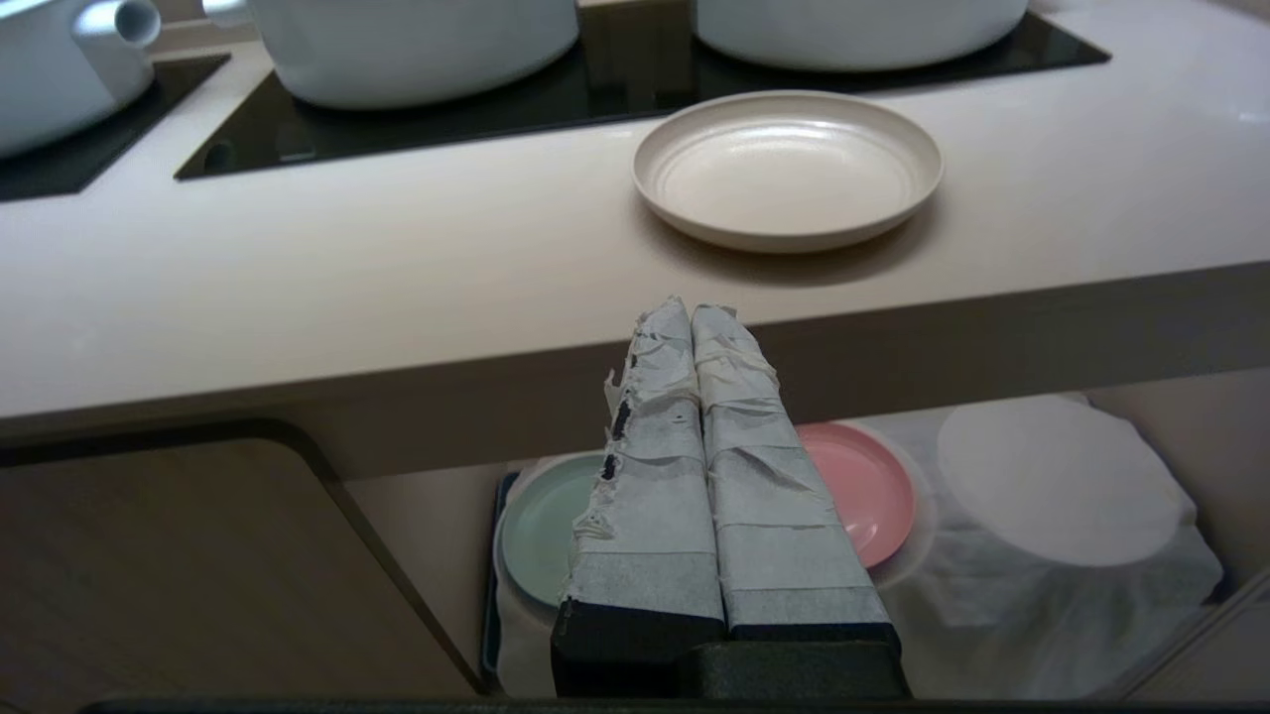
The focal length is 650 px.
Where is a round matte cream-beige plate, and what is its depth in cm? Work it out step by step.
Position in the image: (782, 172)
Opposite edges: (634, 172), (943, 172)
Size in the image = 943 − 634 = 309 px
Physical size ≈ 19.5 cm
Distance from the camera = focal length × physical size ÷ size in the image = 650 × 19.5 ÷ 309 = 41.0 cm
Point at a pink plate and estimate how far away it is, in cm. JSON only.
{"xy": [857, 464], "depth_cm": 74.7}
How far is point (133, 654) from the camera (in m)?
0.53
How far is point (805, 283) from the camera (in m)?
0.36
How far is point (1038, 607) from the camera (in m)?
0.67
